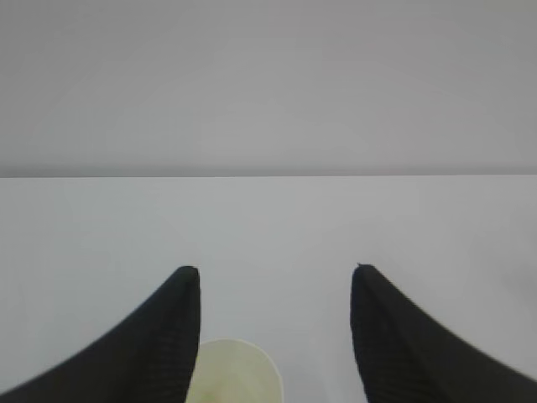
In the gripper's forward direction, the gap from the tips to the paper cup measures 11 cm.
In the wrist camera view, aligning the jaws with the paper cup takes a move of 3 cm left and 14 cm down.
